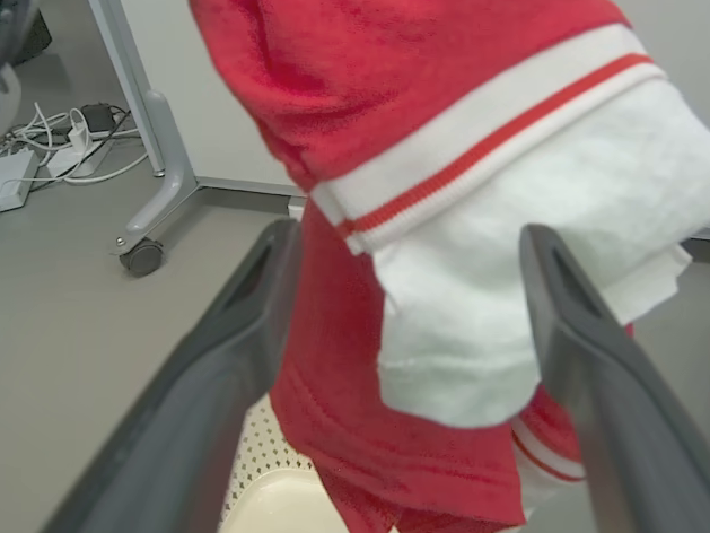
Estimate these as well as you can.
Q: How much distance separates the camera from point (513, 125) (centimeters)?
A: 10.7 centimeters, roughly.
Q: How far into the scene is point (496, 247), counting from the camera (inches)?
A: It's 4.3 inches away.
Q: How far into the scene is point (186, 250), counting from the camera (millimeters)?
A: Around 990 millimeters.
